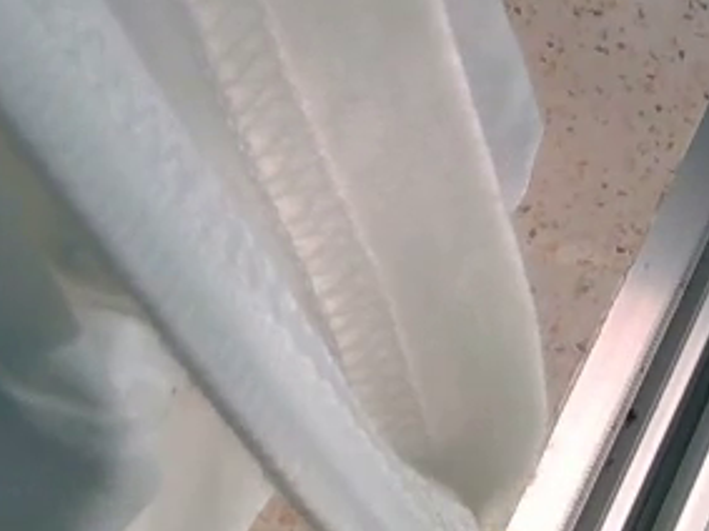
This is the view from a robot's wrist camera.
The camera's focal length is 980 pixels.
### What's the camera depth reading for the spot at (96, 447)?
20.9cm.

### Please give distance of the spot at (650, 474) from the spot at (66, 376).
14.8cm.

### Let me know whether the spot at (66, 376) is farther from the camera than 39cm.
No.

